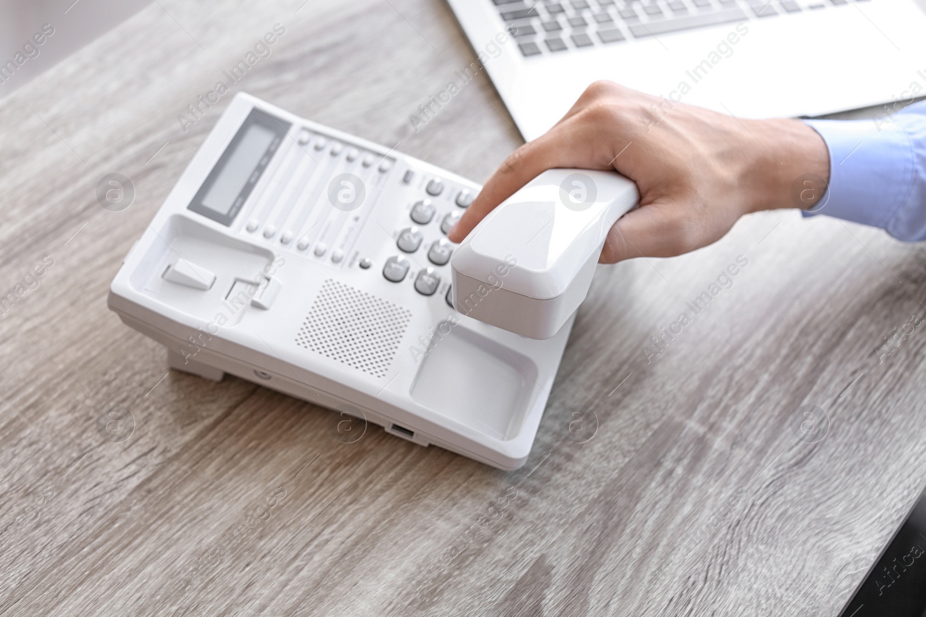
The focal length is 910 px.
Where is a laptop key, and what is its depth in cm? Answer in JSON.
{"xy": [686, 22], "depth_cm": 54.6}
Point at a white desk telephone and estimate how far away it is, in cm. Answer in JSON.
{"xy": [368, 282], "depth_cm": 43.7}
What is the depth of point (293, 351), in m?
0.414
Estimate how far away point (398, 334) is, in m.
0.426
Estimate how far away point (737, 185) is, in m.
0.452
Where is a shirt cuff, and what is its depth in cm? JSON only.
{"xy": [865, 171], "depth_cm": 47.6}
